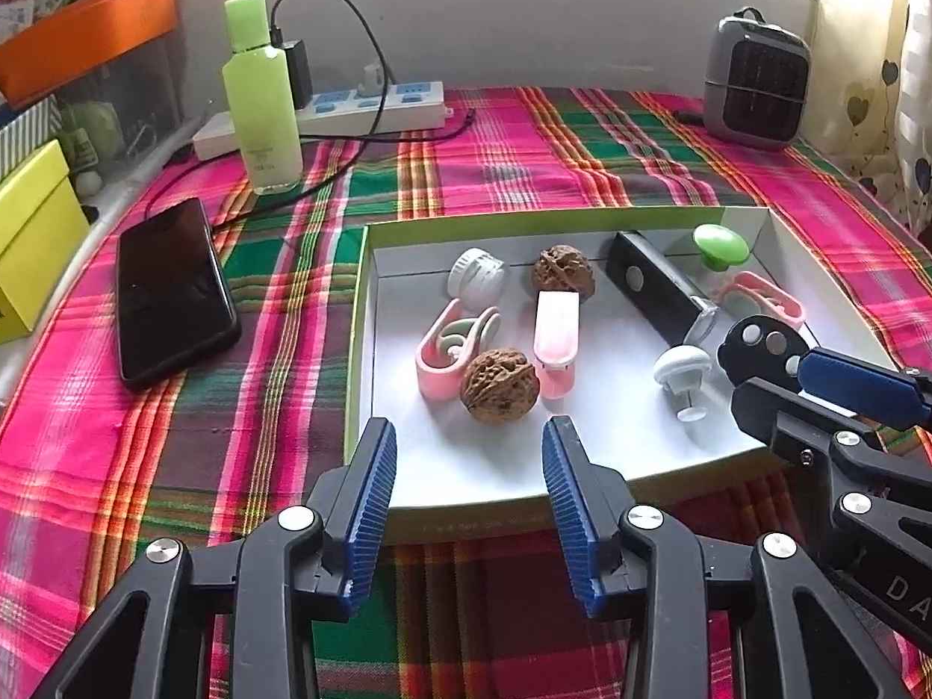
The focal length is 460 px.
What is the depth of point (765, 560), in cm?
5.9
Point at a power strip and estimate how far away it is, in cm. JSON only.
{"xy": [416, 103], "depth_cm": 38.6}
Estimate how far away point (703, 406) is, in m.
0.181
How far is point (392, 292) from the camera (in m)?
0.237
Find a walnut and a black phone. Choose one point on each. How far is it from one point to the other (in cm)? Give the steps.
Walnut: at (499, 390), depth ≈ 16.6 cm
Black phone: at (175, 312), depth ≈ 21.9 cm
Difference in the image plane ≈ 17.6 cm
Depth difference = 21.9 - 16.6 = 5.3 cm
Distance = √(difference in the image plane² + depth difference²) = √(17.6² + 5.3²) = 18.4 cm
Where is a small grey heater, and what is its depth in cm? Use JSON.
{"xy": [756, 76], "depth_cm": 34.0}
